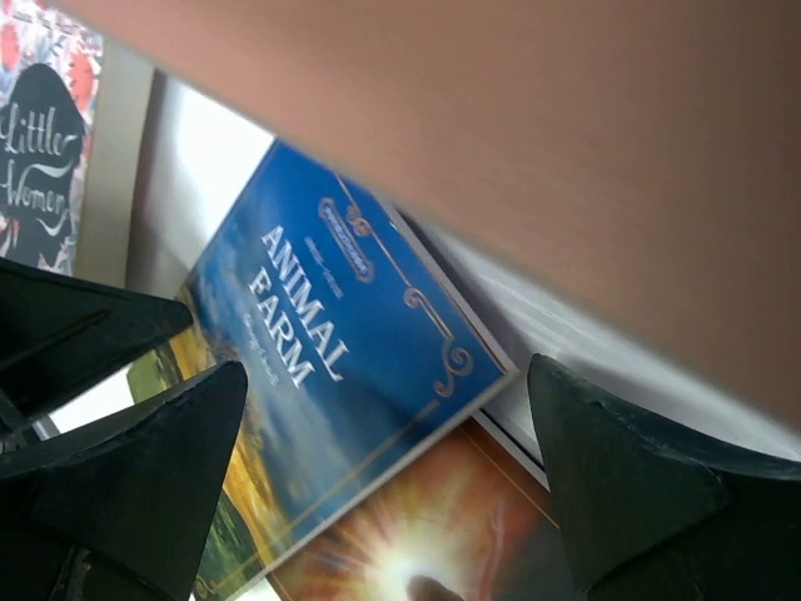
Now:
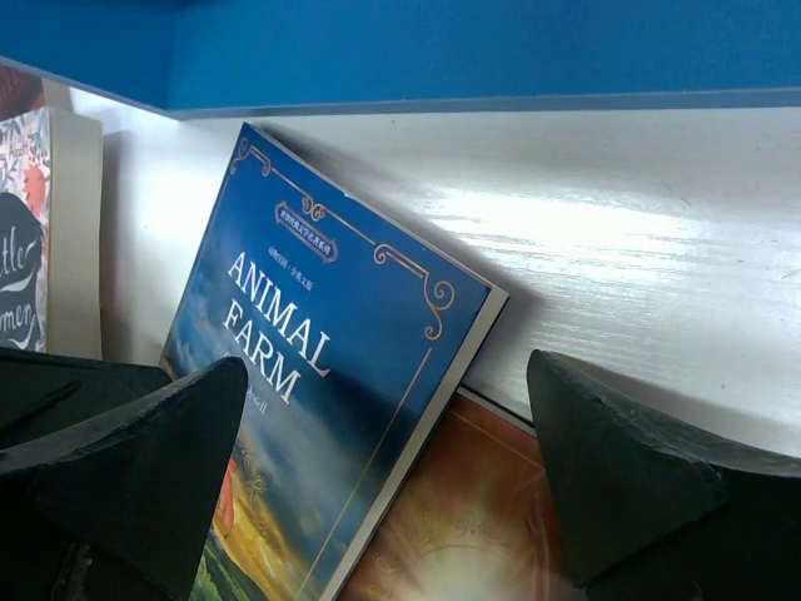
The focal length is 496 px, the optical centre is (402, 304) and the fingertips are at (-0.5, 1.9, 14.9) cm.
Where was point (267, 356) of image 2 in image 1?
[286, 337]
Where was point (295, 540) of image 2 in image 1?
[282, 497]
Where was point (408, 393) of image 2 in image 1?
[406, 427]
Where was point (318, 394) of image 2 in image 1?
[326, 392]
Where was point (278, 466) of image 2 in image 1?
[278, 434]
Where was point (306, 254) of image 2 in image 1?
[341, 262]
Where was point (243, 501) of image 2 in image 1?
[242, 449]
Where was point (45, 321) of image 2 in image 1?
[78, 221]
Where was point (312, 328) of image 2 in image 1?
[333, 333]
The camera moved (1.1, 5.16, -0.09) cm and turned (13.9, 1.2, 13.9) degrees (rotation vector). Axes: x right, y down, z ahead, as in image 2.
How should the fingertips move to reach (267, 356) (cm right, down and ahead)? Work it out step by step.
Match in image 1: (286, 337)
Lens distortion: small
Without the rotation = (286, 337) rotated by (-13.9, -1.2, -13.9) degrees = (296, 492)
Parallax in y = 492 - 356 = 136 px
Pixels from centre = 492 - 304 = 188 px
Depth = (focal length * move down - pixels from centre * move ahead) / parallax = (496 * 5.16 - 188 * (-0.09)) / 136 = (2559.36 - (-16.92)) / 136 = 2576.28 / 136 = 18.9 cm
Right of the camera = (x - centre x) * depth / focal length = (267 - 402) * 18.9 / 496 = -5.1 cm
Down from the camera = (y - centre y) * depth / focal length = (356 - 304) * 18.9 / 496 = 2.0 cm
Offset = (right, down, depth) - fingertips = (-5.1, 2.0, 18.9) - (-0.5, 1.9, 14.9) = (-4.6, 0.1, 4.0) cm
Between the fingers? no
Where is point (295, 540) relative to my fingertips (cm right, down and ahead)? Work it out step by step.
Match in image 1: (282, 497)
Lens distortion: small
Without the rotation = (282, 497) rotated by (-13.9, -1.2, -13.9) degrees = (326, 684)
Parallax in y = 684 - 540 = 144 px
Pixels from centre = 684 - 304 = 380 px
Depth = (focal length * move down - pixels from centre * move ahead) / parallax = (496 * 5.16 - 380 * (-0.09)) / 144 = (2559.36 - (-34.2)) / 144 = 2593.56 / 144 = 18.0 cm
Right of the camera = (x - centre x) * depth / focal length = (295 - 402) * 18.0 / 496 = -3.9 cm
Down from the camera = (y - centre y) * depth / focal length = (540 - 304) * 18.0 / 496 = 8.6 cm
Offset = (right, down, depth) - fingertips = (-3.9, 8.6, 18.0) - (-0.5, 1.9, 14.9) = (-3.4, 6.7, 3.1) cm
Between the fingers? no
